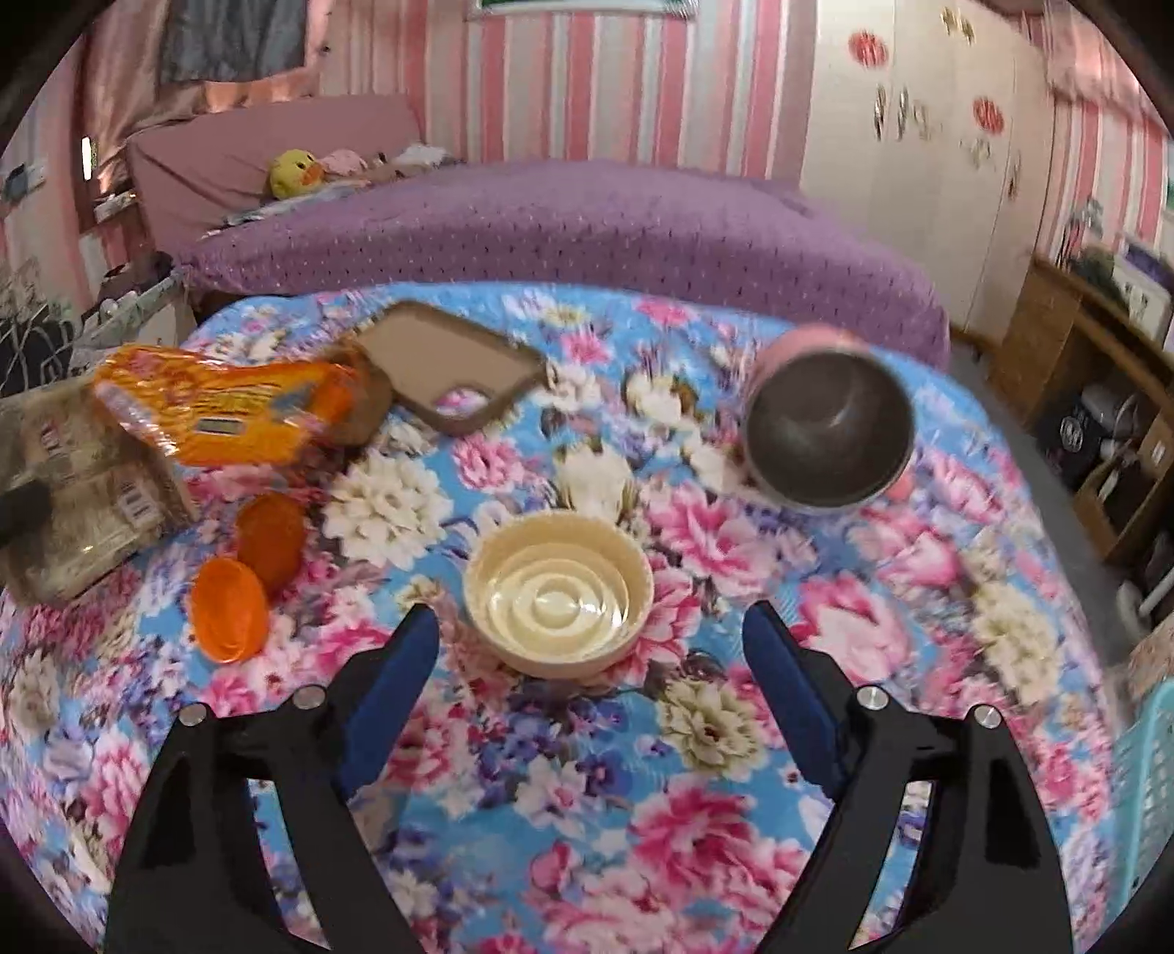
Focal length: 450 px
Question: Suppose the camera sits at the origin with axes x right, y down, z forward. Where, in centimetres, is the cream lid?
Answer: (-0.9, 4.0, 13.4)

Question: With the camera at the origin and axes x right, y down, z forward, what are the coordinates of the pink cup in centimetres?
Answer: (11.3, -2.6, 18.8)

